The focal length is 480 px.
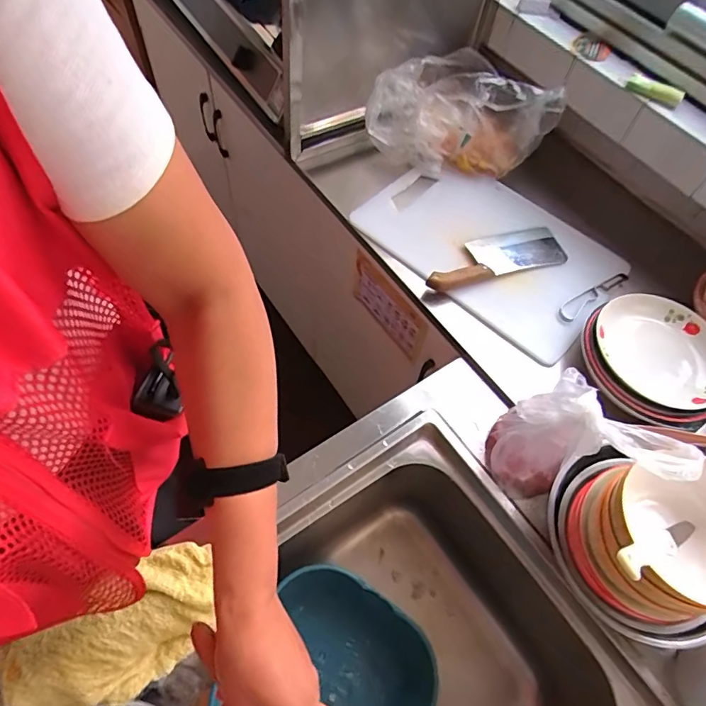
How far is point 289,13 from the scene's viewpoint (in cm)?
68.1

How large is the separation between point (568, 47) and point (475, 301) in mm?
485

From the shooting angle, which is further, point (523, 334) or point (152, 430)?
point (523, 334)

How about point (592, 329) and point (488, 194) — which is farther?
point (488, 194)

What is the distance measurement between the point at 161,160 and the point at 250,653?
1.104 ft

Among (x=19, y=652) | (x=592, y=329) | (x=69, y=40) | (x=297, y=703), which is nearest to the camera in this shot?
(x=69, y=40)

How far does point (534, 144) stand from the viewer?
900 millimetres

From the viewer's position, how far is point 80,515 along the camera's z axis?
1.249 feet

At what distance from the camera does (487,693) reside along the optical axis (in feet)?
2.260

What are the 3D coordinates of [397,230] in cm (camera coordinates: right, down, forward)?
(7.7, -21.2, 83.1)

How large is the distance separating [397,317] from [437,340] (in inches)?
4.79

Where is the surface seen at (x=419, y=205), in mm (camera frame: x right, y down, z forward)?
(125, -273, 890)

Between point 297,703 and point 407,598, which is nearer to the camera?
point 297,703

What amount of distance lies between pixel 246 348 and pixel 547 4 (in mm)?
940

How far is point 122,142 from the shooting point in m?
0.248

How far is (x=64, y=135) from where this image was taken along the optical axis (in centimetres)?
22.8

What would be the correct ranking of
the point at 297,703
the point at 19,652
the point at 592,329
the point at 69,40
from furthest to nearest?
the point at 592,329 → the point at 19,652 → the point at 297,703 → the point at 69,40

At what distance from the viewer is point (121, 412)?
40.1 cm

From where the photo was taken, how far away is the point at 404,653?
2.145 ft

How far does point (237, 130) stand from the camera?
3.482 ft

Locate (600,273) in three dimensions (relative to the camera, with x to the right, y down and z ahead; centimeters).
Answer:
(42.9, -13.8, 83.1)

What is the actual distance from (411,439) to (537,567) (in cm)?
22.3

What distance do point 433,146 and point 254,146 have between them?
400 mm
